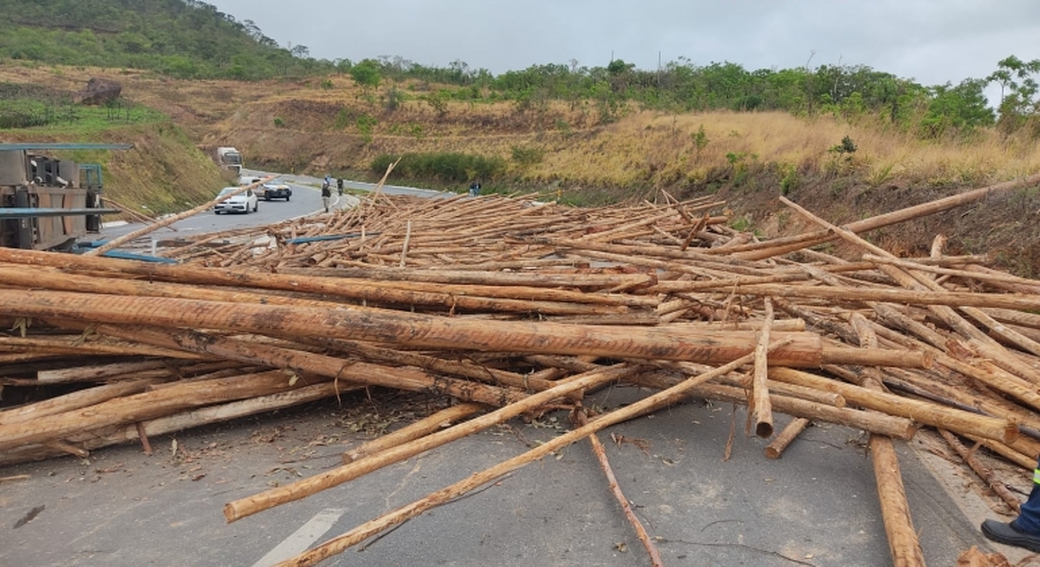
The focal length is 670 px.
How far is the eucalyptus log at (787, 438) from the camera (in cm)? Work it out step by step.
Endpoints: (803, 418), (767, 457)
Actual size ≈ 35.5 cm
Size in pixels = √((803 - 767)² + (457 - 418)²) = 53 px
Distance = focal length · actual size / size in pixels = 670 · 35.5 / 53 = 448.8 cm
